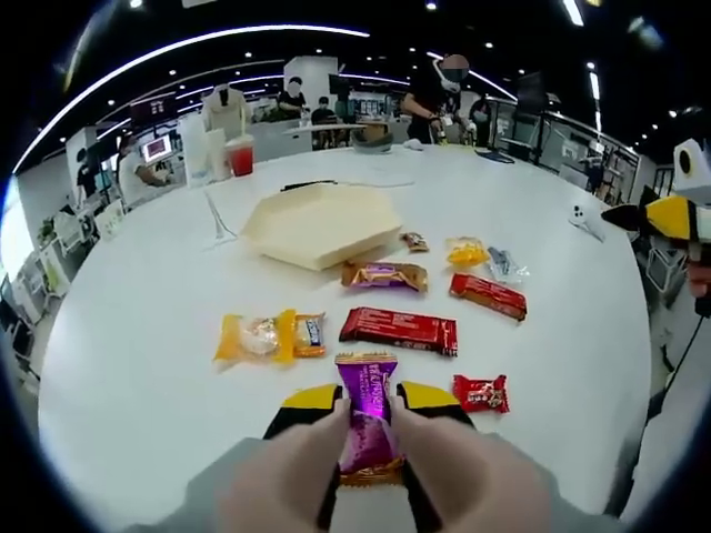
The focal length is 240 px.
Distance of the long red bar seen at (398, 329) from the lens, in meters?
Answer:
0.179 m.
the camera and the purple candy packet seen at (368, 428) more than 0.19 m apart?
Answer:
No.
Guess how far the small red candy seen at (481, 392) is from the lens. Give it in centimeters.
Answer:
13.5 cm.
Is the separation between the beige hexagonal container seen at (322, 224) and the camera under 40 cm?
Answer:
Yes.
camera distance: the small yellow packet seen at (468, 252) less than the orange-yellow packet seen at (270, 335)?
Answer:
No.
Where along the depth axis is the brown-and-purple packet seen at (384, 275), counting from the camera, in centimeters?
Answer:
22.1 cm.
